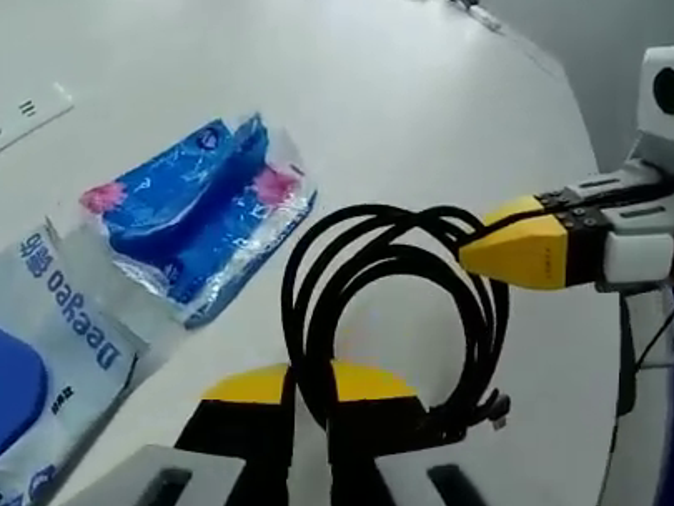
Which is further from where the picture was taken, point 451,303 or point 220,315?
point 451,303

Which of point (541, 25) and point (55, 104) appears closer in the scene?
point (55, 104)

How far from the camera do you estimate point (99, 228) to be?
149mm

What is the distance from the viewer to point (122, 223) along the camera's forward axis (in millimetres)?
172

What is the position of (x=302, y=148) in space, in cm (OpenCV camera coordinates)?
(-2.8, -8.4, 27.4)

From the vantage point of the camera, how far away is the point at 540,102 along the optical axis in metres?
0.608

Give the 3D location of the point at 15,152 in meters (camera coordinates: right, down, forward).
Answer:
(-0.244, -0.068, 0.174)

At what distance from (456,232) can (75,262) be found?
18.2 cm

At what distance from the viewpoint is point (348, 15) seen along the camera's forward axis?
0.503m

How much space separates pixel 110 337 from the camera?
0.442 ft

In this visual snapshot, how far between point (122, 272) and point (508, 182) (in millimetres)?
376

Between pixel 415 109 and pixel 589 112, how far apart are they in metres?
1.906

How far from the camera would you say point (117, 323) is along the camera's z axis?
0.136 m

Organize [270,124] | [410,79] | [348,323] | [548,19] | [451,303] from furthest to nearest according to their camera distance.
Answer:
[548,19], [410,79], [270,124], [451,303], [348,323]

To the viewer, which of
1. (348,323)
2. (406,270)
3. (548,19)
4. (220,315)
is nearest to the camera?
(406,270)

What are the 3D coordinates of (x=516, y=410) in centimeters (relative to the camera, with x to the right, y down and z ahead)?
(12.8, 11.5, 20.8)

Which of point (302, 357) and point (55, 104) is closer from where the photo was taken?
point (302, 357)

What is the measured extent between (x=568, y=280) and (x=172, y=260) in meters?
0.197

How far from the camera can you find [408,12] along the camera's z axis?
25.85 inches

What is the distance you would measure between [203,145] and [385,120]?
0.624 feet

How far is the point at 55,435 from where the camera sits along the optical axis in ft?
0.346

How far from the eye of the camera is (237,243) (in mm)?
203

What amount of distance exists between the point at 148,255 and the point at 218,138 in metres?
0.114
